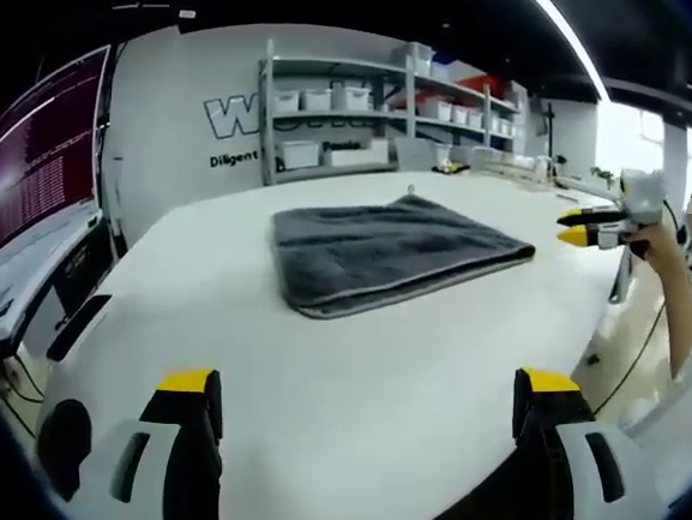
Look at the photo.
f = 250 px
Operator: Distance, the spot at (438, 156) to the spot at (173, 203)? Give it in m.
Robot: Roughly 3.07m
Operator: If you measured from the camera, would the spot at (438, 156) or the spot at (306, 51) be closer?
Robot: The spot at (306, 51)
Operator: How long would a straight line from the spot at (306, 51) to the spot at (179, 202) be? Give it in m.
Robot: Roughly 2.18m
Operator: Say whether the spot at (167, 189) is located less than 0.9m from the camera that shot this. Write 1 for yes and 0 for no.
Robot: 0
